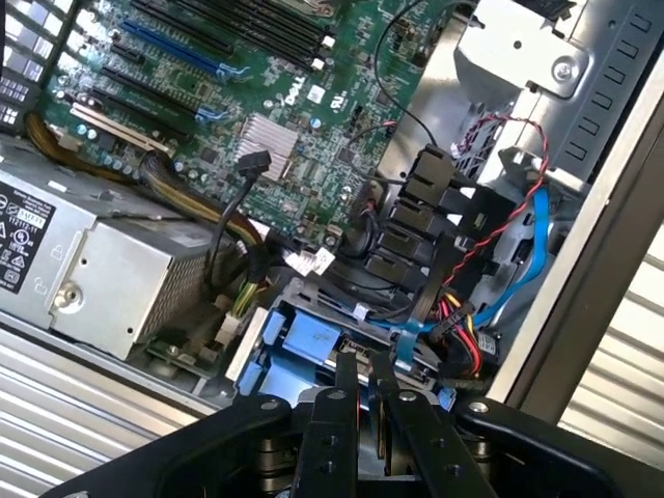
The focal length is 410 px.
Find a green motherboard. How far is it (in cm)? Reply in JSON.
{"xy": [288, 87], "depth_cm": 35.4}
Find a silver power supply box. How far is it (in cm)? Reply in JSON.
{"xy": [102, 264], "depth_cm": 21.2}
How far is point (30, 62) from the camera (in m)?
0.326
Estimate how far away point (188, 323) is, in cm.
27.7
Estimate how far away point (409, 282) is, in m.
0.288
